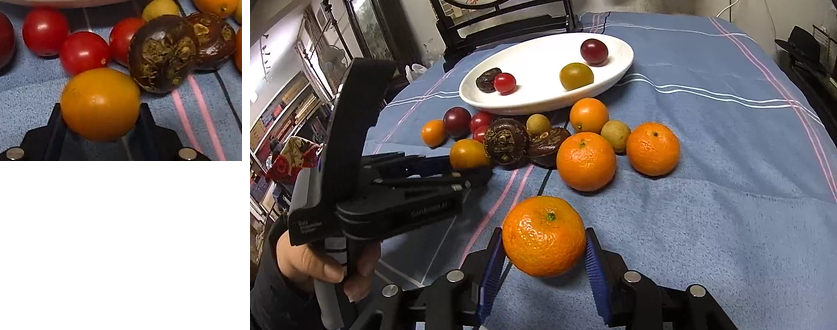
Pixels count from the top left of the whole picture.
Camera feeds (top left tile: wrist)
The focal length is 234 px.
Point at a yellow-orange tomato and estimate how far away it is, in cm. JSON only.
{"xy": [100, 104], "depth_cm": 9.6}
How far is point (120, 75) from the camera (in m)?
0.11
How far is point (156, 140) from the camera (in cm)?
8.9
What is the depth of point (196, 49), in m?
0.12
